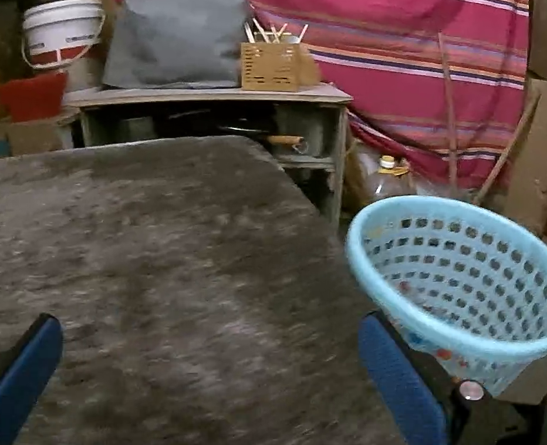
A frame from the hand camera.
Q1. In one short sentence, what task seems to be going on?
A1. A gripper seems to be working near a basket, perhaps to pick up something or put it in.

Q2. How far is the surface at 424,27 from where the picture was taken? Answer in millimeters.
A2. 1180 mm

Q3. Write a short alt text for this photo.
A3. Gripper view of a cluttered room

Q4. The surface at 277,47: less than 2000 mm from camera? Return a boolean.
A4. true

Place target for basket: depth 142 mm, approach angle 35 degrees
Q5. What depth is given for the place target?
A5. 142 mm

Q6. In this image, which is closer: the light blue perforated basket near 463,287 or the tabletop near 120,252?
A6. the tabletop

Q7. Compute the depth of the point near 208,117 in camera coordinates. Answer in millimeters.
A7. 1050 mm

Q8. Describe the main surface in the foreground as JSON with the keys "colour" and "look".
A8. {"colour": "dark grey-brown", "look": "mottled"}

